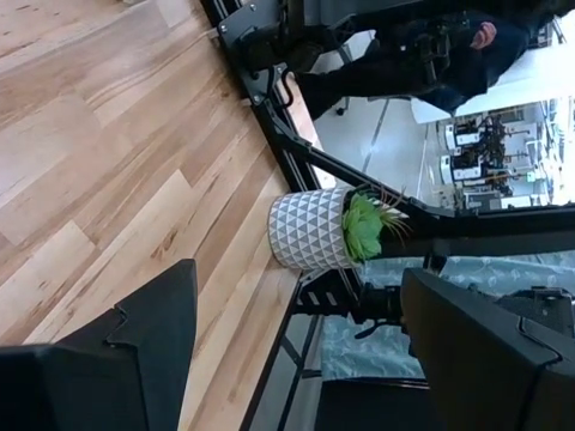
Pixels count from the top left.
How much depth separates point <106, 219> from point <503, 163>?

The distance from the camera to point <503, 163> minus the distance to point <106, 219> comes out to 4576 millimeters.

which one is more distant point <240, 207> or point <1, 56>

Given point <240, 207> and point <1, 56>, the farther one from the lens is point <240, 207>.

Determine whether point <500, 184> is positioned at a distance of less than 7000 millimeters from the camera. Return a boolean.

true

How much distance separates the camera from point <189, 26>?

Seen from the camera, point <189, 26> lies at a depth of 526 millimeters.

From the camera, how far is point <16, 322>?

Point <16, 322> is at a depth of 304 millimeters.

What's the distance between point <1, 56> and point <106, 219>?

The real-world distance between point <1, 56> and point <106, 219> is approximately 160 millimeters.

